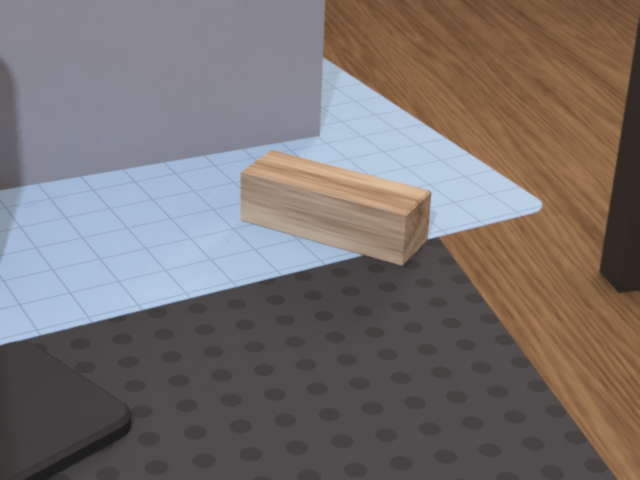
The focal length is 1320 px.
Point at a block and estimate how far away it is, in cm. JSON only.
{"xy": [335, 206], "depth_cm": 61.4}
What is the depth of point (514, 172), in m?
2.639
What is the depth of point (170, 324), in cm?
56.1
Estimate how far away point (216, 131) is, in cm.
70.7
